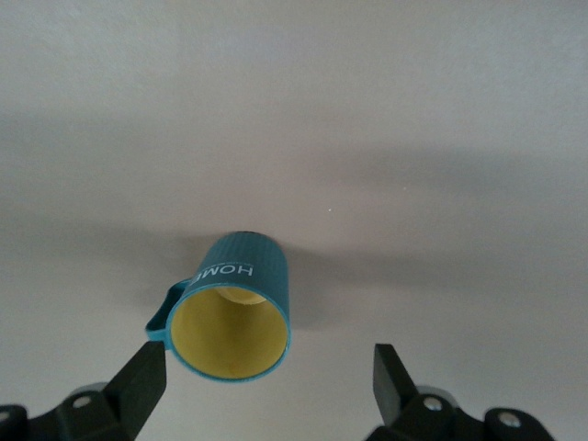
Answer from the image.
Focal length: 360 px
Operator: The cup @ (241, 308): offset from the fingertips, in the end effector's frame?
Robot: 3.9 cm left, 4.0 cm down, 16.4 cm forward
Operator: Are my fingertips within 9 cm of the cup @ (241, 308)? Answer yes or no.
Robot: no
